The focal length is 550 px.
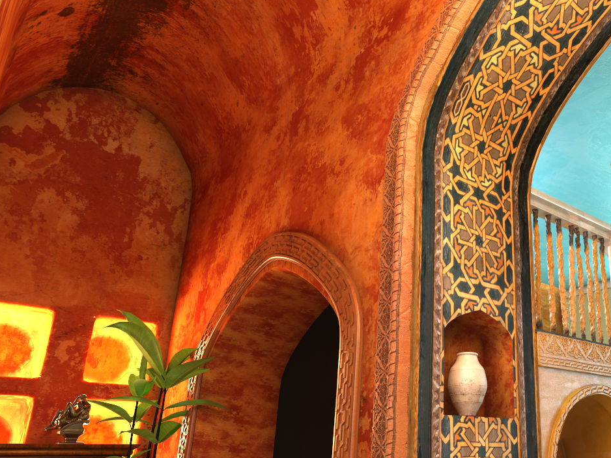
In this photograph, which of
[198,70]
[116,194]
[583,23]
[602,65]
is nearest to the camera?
[583,23]

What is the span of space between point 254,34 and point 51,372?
388cm

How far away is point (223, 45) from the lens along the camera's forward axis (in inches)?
240

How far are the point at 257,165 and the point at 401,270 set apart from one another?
117 inches

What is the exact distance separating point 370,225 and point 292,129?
187 cm

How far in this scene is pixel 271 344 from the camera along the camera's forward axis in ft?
19.0

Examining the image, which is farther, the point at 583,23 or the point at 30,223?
the point at 30,223

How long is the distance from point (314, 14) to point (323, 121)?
97 cm

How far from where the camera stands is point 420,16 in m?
3.83

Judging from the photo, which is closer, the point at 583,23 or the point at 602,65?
the point at 583,23

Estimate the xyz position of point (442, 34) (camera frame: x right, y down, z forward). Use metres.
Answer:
(0.81, -1.19, 3.40)

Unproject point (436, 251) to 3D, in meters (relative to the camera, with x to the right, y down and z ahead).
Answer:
(0.78, 0.13, 3.31)

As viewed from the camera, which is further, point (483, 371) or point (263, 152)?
point (263, 152)

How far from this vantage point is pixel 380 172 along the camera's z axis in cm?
375

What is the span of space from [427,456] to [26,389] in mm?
4636

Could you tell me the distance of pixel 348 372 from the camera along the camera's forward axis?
134 inches

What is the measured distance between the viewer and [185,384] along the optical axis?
19.7ft

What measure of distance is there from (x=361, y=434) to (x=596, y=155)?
4.55m

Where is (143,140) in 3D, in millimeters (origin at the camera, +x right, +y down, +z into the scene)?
(-1889, -1043, 7472)

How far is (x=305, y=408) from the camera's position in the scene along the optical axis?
541 cm

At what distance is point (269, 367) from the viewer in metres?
5.91

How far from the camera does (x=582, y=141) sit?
5.73m

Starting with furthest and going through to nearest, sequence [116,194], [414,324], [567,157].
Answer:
[116,194], [567,157], [414,324]
